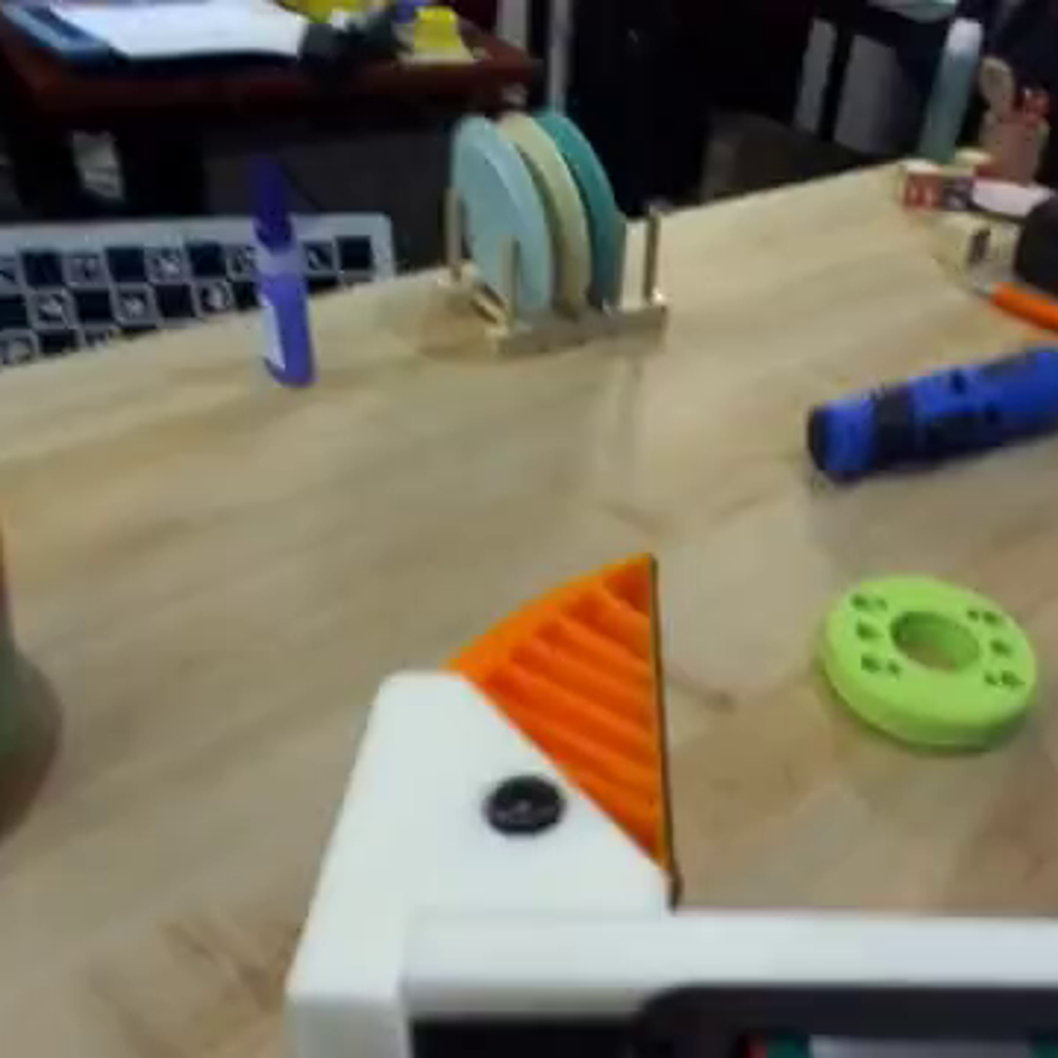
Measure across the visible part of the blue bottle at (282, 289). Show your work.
True size ≈ 11.9 cm
Endpoints: (269, 159), (292, 387)
Apparent size = √((292 − 269)² + (387 − 159)²) = 229 px
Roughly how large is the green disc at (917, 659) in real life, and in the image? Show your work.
True size ≈ 8.6 cm
Endpoints: (822, 628), (1029, 697)
Apparent size = √((1029 − 822)² + (697 − 628)²) = 218 px
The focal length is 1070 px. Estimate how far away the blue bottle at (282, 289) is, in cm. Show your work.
Distance from the camera = focal length × true size / apparent size = 1070 × 11.9 / 229 = 55.6 cm
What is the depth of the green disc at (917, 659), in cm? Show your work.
Distance from the camera = focal length × true size / apparent size = 1070 × 8.6 / 218 = 42.2 cm
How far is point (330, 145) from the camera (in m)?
2.223
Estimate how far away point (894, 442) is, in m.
0.573
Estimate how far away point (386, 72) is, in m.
1.461
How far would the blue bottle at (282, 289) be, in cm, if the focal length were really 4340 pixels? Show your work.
Distance from the camera = focal length × true size / apparent size = 4340 × 11.9 / 229 = 225.5 cm
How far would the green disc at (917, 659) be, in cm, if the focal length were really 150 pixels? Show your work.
Distance from the camera = focal length × true size / apparent size = 150 × 8.6 / 218 = 5.9 cm
